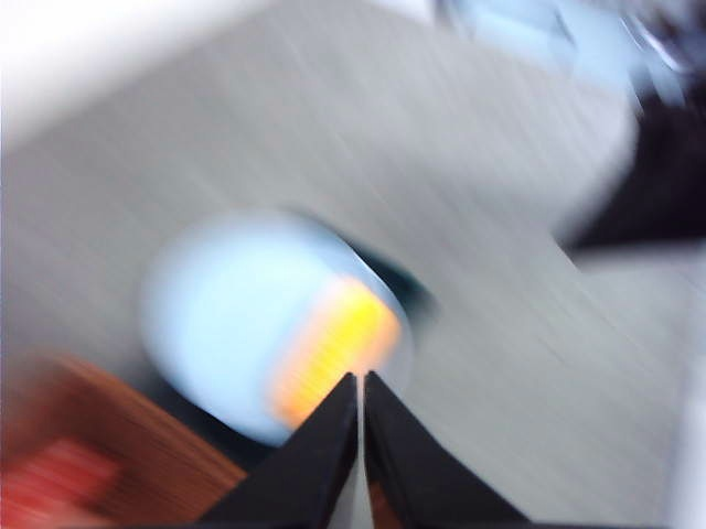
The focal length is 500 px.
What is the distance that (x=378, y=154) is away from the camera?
65.4 centimetres

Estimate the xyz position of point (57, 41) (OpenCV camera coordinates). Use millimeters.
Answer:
(-389, -288, 644)

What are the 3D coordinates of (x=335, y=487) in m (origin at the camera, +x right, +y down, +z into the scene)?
(-0.004, 0.039, 0.087)

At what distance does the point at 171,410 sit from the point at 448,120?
20.76 inches

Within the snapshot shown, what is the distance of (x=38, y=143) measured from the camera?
60.3 cm

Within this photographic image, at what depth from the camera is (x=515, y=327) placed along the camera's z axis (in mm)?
505

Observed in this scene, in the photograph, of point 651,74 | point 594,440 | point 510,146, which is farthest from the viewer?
point 510,146

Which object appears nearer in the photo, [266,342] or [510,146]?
[266,342]

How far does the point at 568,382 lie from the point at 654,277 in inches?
7.63

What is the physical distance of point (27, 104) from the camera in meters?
0.638

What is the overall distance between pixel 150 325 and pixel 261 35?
0.540 m

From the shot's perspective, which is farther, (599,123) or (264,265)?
(599,123)

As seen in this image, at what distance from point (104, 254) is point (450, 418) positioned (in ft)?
1.235

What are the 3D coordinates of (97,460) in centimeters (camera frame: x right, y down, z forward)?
(-19.1, 14.2, 36.5)

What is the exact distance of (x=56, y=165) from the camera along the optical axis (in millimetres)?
586

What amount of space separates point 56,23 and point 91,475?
56.3 centimetres

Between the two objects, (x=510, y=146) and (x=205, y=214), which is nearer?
(x=205, y=214)

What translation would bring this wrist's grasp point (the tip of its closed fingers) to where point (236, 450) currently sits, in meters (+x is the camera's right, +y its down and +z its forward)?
(-0.097, 0.114, 0.266)

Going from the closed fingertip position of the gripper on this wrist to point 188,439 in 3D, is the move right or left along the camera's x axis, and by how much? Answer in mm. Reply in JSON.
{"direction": "left", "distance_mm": 116}

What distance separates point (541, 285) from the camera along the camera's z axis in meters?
0.542

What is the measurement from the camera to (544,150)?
0.697 m

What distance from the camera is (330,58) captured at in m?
0.779

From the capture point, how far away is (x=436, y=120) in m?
0.712

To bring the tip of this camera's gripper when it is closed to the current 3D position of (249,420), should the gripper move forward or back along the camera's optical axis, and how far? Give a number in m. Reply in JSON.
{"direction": "forward", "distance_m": 0.278}

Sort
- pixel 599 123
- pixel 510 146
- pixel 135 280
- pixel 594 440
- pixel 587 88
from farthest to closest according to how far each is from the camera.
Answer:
1. pixel 587 88
2. pixel 599 123
3. pixel 510 146
4. pixel 135 280
5. pixel 594 440

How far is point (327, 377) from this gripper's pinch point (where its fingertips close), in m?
0.317

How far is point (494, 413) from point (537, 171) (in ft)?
1.178
